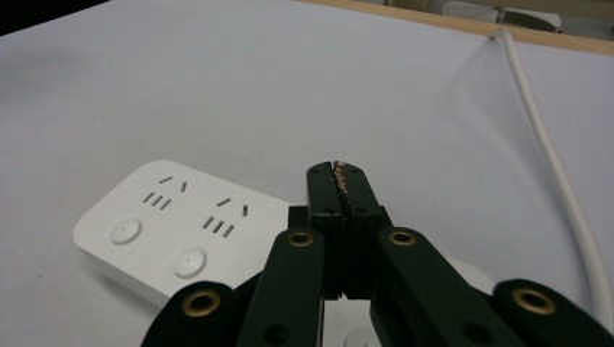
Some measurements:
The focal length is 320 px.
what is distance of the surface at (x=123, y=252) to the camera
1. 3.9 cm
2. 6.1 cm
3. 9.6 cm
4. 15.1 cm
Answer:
4. 15.1 cm
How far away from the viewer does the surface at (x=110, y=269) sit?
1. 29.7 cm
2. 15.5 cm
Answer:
2. 15.5 cm
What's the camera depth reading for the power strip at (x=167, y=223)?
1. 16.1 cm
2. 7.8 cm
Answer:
1. 16.1 cm
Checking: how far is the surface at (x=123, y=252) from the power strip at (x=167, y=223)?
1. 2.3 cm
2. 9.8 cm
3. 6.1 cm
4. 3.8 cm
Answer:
1. 2.3 cm
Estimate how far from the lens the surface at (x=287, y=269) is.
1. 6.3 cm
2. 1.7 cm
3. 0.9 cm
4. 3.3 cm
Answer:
1. 6.3 cm
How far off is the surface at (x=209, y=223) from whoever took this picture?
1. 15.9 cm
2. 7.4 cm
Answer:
1. 15.9 cm
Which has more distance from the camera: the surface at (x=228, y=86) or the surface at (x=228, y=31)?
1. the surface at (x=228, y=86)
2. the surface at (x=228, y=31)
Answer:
2. the surface at (x=228, y=31)
